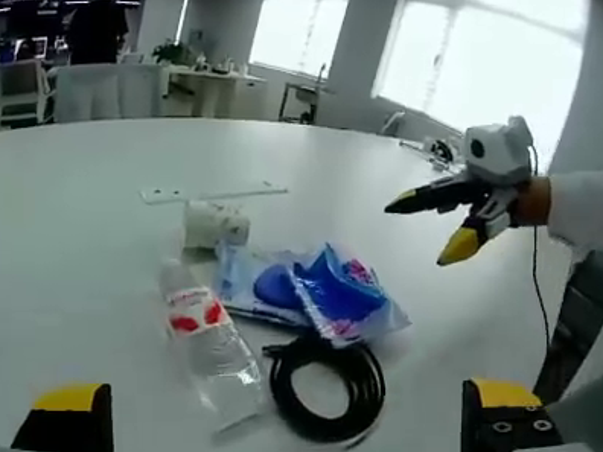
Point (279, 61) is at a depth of 3.879 m.
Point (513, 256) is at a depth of 0.709 m.
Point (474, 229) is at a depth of 0.260 m.
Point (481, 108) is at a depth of 2.116 m.
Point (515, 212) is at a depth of 0.326 m.
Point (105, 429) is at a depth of 0.068 m.
